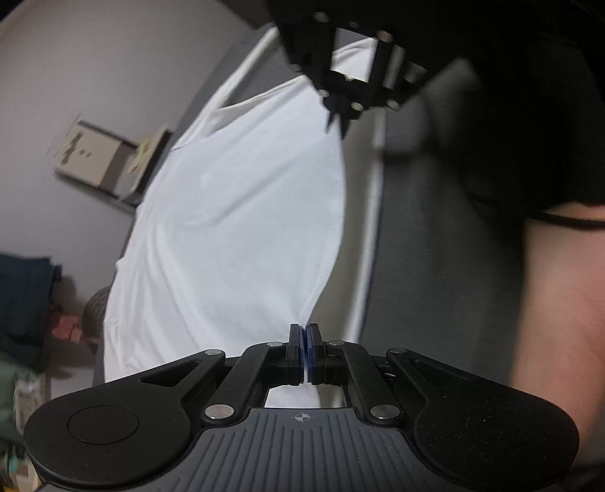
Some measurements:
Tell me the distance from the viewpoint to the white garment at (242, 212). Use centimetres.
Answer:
Approximately 27.9 centimeters.
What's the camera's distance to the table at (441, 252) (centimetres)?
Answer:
Approximately 14.3 centimeters.
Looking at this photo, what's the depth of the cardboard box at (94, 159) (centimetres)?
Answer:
Approximately 128.0 centimeters.
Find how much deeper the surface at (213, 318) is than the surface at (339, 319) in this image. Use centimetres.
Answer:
Approximately 8.2 centimeters.
